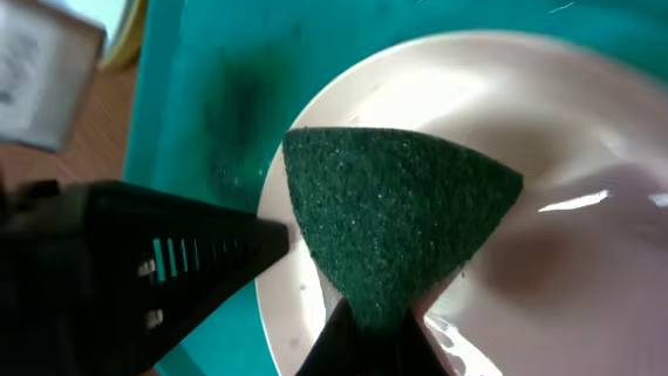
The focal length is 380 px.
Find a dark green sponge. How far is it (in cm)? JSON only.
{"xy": [404, 198], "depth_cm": 7.9}
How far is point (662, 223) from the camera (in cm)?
11.1
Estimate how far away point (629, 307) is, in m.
0.12
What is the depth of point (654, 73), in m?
0.11
